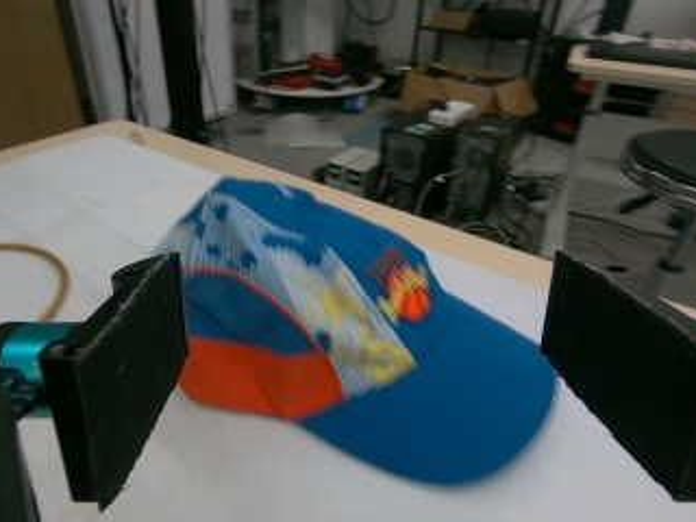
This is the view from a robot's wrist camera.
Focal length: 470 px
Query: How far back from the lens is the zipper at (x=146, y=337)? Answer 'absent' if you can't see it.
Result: absent
Query: i need the depth for the point at (x=342, y=96)
Result: 10.0 feet.
Query: Estimate the camera's range to the point at (x=394, y=114).
Result: 9.9 feet.
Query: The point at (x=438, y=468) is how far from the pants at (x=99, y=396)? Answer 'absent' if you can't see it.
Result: absent
